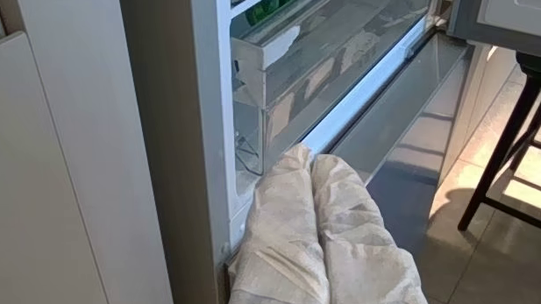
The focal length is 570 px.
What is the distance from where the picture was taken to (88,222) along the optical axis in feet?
1.229

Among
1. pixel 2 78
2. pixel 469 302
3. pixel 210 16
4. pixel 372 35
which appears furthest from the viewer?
pixel 469 302

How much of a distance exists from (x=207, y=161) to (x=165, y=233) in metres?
0.100

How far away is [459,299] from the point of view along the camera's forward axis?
1.423 metres

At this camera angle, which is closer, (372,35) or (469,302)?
(372,35)

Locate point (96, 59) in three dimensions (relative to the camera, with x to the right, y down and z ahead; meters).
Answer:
(-0.100, -0.053, 0.333)

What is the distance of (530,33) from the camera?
78.9 centimetres

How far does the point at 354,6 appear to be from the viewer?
23.73 inches

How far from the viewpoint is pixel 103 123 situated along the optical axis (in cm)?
35.7

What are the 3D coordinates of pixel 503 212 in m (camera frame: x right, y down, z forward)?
(0.663, 0.175, 1.656)

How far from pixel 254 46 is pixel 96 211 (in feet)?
0.569

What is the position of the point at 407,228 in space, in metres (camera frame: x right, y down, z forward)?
(0.233, 0.133, 0.994)

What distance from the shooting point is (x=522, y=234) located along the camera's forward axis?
1.595 metres

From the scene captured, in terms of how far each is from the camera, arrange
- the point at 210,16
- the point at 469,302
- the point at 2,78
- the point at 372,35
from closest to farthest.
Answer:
the point at 2,78 < the point at 210,16 < the point at 372,35 < the point at 469,302

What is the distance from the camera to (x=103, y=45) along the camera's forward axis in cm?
33.5

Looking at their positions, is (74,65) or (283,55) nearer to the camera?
(74,65)

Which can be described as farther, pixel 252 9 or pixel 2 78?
pixel 252 9

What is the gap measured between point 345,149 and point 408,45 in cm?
23.2

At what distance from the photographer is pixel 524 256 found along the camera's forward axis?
153.3 cm

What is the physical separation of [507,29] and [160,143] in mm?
562

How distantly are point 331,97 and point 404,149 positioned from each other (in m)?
0.155

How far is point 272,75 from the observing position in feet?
1.575

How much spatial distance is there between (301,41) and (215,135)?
0.127m
